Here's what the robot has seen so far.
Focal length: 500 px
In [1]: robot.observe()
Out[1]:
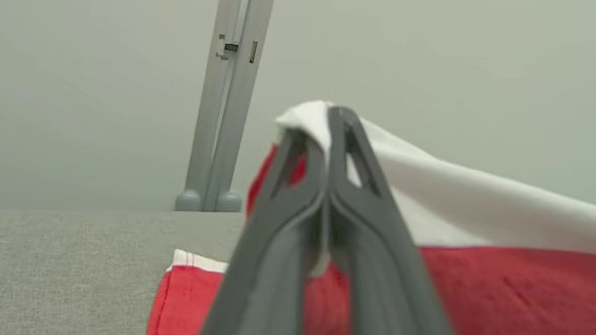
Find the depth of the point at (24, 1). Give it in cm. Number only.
62.9
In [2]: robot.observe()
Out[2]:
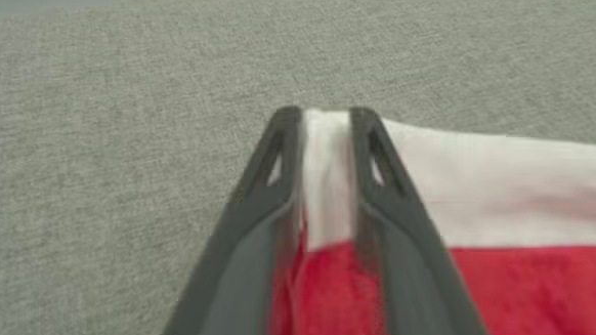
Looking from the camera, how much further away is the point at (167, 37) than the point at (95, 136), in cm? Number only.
3.4
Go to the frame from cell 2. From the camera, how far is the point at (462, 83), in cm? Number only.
16.5
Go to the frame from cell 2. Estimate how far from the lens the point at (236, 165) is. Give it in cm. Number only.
13.8
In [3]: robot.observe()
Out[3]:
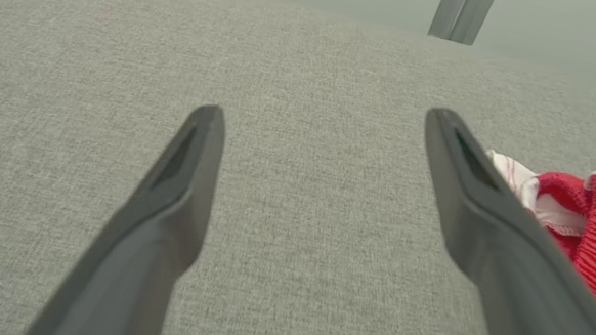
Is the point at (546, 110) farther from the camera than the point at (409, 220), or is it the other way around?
point at (546, 110)
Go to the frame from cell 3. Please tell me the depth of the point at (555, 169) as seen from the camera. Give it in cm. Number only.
31.2
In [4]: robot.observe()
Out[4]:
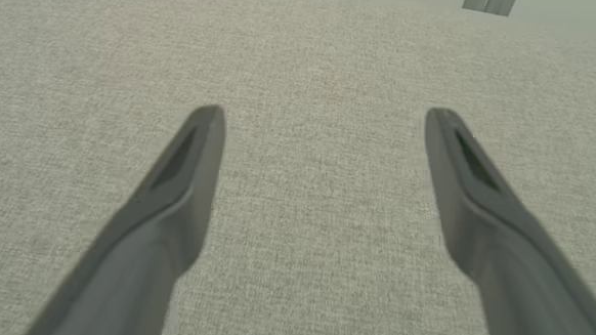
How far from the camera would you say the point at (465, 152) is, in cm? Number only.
9.0
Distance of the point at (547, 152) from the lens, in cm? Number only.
28.4
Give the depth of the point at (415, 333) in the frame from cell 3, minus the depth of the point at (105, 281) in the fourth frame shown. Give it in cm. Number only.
14.7
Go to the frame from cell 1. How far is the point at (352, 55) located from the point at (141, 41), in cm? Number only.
33.5
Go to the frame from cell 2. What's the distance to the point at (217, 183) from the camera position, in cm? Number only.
13.4
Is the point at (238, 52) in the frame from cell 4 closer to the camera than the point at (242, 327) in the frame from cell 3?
No.
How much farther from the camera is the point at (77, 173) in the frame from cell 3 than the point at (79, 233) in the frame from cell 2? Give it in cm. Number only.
11.4
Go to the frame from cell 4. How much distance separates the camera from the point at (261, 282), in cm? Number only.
21.0
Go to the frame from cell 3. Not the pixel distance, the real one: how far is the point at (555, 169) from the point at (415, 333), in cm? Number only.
16.3
